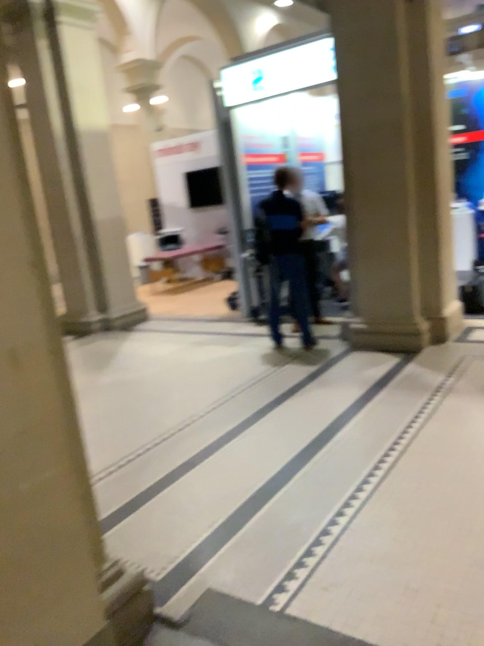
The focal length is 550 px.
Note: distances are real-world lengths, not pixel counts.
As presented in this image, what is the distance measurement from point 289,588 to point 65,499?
39.2 inches

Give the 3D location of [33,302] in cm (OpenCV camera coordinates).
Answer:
(-58, -4, 152)

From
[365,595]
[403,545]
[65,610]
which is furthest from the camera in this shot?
[403,545]

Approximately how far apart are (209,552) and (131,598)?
0.50 meters

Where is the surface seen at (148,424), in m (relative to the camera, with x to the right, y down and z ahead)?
(-0.66, 0.77, 3.92)

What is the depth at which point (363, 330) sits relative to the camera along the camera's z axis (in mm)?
4949

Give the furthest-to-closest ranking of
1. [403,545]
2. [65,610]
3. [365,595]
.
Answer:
[403,545]
[365,595]
[65,610]

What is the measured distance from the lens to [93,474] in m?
3.21

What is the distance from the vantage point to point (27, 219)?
59.2 inches

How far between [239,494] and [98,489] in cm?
81

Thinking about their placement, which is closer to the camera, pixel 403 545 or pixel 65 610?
pixel 65 610

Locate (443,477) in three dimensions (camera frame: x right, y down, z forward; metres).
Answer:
(1.03, 0.81, 2.76)

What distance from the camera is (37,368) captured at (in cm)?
154

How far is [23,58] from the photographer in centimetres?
168

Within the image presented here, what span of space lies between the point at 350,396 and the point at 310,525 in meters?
1.63

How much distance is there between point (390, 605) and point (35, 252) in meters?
1.71

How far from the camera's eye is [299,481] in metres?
2.88

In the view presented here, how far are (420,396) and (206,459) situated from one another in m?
1.61

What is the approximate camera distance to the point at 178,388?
4.63 metres

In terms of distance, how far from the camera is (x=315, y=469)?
2990 mm

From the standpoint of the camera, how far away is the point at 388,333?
15.7 feet

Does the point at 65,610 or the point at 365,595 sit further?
the point at 365,595

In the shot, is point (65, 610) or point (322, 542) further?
point (322, 542)
